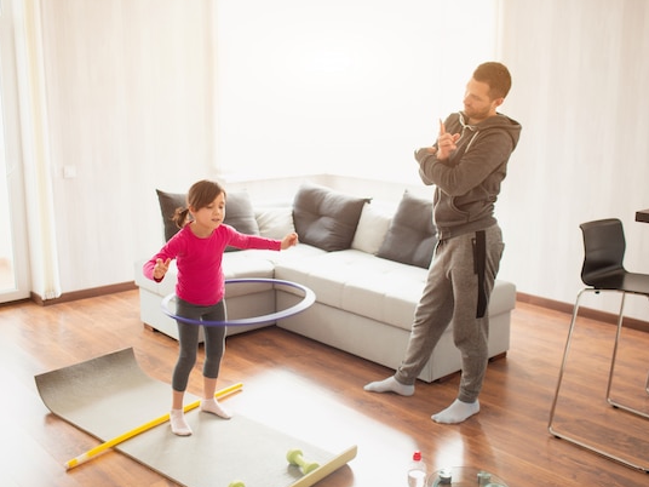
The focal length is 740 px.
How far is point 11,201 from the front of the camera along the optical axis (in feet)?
18.6

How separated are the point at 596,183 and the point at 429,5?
1983 millimetres

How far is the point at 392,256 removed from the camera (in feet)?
16.9

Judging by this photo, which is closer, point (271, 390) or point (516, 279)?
point (271, 390)

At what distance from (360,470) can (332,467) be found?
0.51ft

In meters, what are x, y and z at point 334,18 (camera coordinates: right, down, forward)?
(0.10, -2.10, 6.94)

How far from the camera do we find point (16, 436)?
3.55 m

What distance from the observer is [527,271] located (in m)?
5.77

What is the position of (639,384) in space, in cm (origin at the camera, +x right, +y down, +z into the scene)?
(180, 81, 421)

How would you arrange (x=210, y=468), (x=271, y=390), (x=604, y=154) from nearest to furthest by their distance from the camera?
(x=210, y=468), (x=271, y=390), (x=604, y=154)

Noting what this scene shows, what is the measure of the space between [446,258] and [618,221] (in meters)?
0.86

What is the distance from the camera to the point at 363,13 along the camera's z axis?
6.65 meters

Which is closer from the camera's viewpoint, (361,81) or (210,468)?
(210,468)

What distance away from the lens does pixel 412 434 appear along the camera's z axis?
11.7 feet

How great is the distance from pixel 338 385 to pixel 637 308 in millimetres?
2368

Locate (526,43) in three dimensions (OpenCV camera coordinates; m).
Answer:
(1.51, -1.50, 5.52)

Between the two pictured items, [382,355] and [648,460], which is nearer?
[648,460]

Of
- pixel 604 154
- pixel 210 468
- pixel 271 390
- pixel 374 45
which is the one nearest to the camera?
pixel 210 468

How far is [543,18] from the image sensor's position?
5399 mm

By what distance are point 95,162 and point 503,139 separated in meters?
3.54

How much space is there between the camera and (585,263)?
11.1ft

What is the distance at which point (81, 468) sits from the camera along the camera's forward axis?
3243 mm

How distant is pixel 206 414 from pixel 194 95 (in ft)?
11.0
